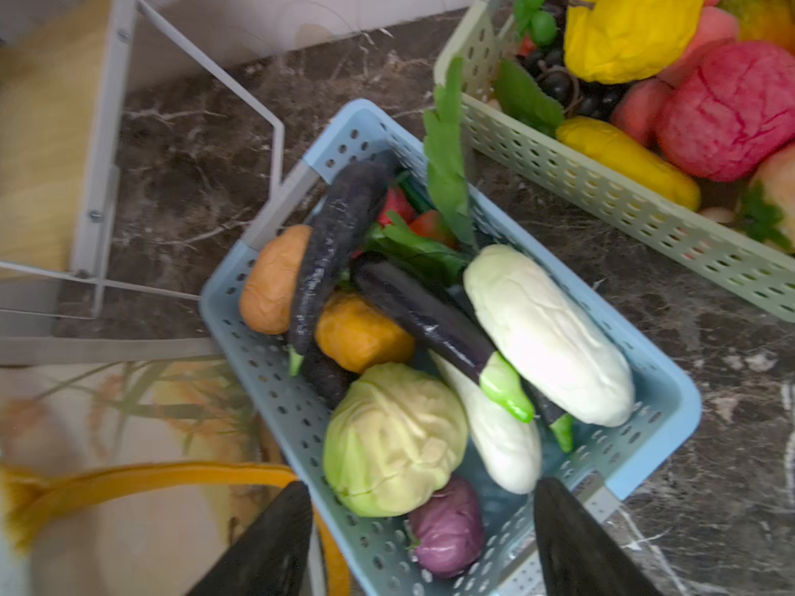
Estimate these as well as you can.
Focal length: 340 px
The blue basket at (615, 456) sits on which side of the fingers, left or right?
Hmm, right.
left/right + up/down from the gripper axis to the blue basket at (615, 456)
To center the blue basket at (615, 456) on the tool axis, the gripper moves 10.8 cm right and 6.9 cm down.
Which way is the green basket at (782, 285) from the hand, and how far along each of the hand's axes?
That's 20.2 cm right, 1.0 cm up and 11.0 cm forward.
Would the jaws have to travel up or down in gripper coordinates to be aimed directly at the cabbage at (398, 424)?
In the gripper's frame, the vertical direction toward the cabbage at (398, 424) is down.
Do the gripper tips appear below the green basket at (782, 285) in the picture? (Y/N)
Y.
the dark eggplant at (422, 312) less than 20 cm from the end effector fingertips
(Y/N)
Y.
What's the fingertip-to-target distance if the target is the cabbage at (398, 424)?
Approximately 10.9 cm.
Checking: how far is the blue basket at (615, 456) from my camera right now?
Around 18.9 cm.
